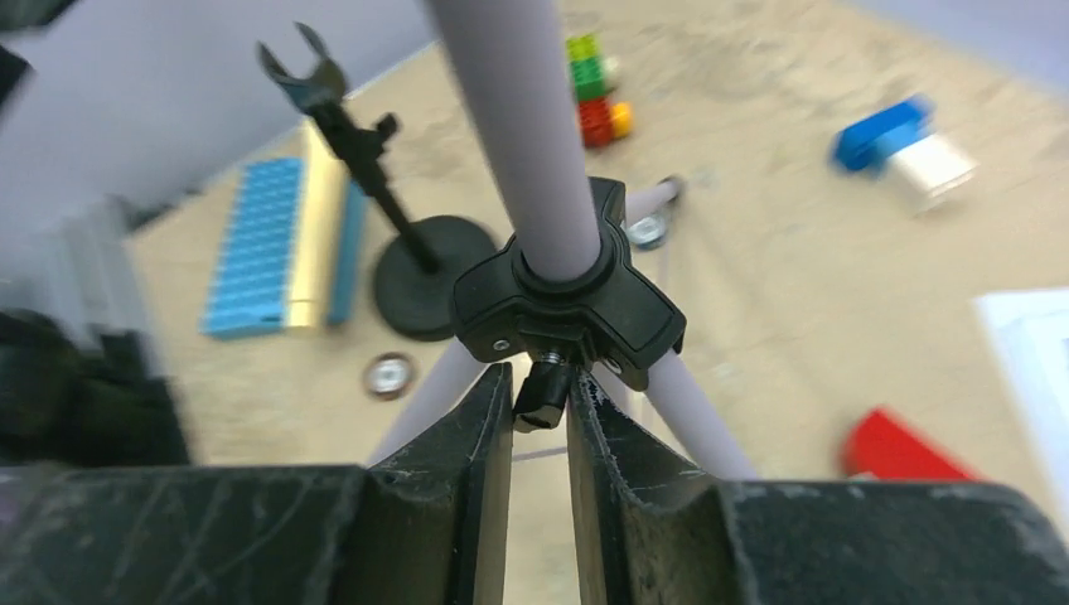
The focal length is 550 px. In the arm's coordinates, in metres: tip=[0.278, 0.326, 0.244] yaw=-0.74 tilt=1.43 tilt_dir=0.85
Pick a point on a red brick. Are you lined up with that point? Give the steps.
Red brick: at (901, 448)
Spot straight below the gripper: (537, 406)
Error right in the picture ~ 0.173 m
Error up in the picture ~ 0.046 m, ignoring height (the point only appears below the landing spot because of the viewpoint)
Picture right, in the arm's axes = (cos(yaw), sin(yaw)) = (cos(-0.74), sin(-0.74)) = (0.738, -0.674)
Picture up, in the arm's axes = (-sin(yaw), cos(yaw)) = (0.674, 0.738)
Move = error right * picture right + error up * picture up = 0.173 * (0.738, -0.674) + 0.046 * (0.674, 0.738) = (0.159, -0.083) m
Target = tip + move = (0.278, 0.326) + (0.159, -0.083) = (0.437, 0.243) m
Length of the move = sqrt(0.159**2 + (-0.083)**2) = 0.179 m
Lined up (within 0.02 m)? 0.179 >= 0.02, so no
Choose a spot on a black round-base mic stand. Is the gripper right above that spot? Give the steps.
Black round-base mic stand: at (424, 271)
Spot straight below the gripper: (537, 406)
Error right in the picture ~ -0.123 m
Error up in the picture ~ 0.214 m
Picture right, in the arm's axes = (cos(yaw), sin(yaw)) = (cos(-0.74), sin(-0.74)) = (0.738, -0.674)
Picture up, in the arm's axes = (-sin(yaw), cos(yaw)) = (0.674, 0.738)
Move = error right * picture right + error up * picture up = -0.123 * (0.738, -0.674) + 0.214 * (0.674, 0.738) = (0.053, 0.241) m
Target = tip + move = (0.278, 0.326) + (0.053, 0.241) = (0.331, 0.567) m
Length of the move = sqrt(0.053**2 + 0.241**2) = 0.247 m
Lined up (within 0.02 m)? 0.247 >= 0.02, so no
